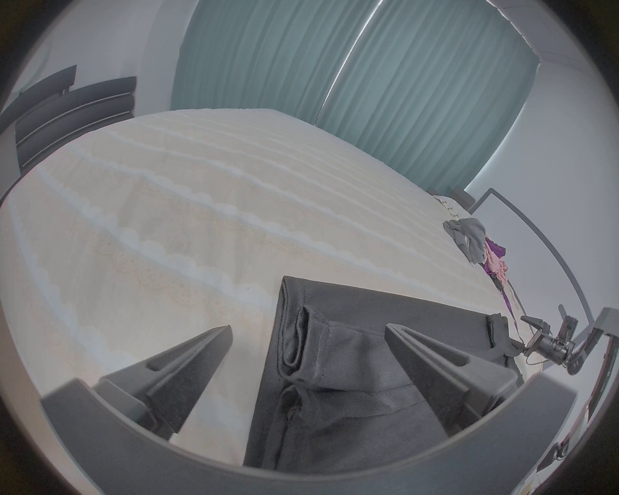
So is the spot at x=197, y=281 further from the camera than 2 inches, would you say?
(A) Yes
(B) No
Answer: A
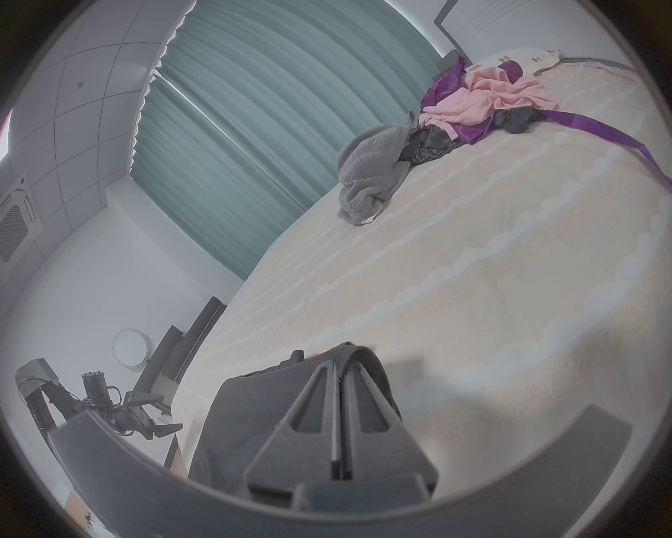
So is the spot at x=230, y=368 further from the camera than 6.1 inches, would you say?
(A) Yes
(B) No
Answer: A
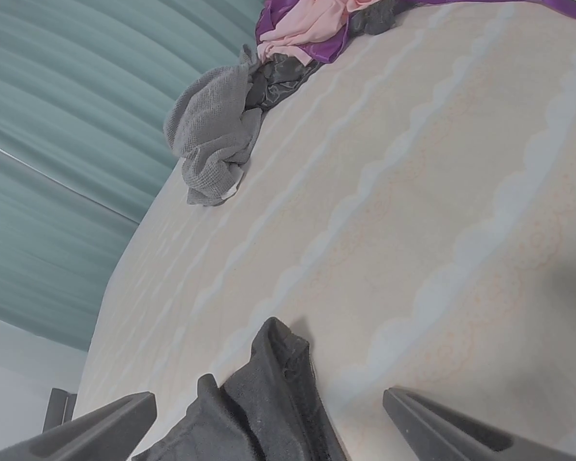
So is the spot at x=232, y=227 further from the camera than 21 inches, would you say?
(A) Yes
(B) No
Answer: B
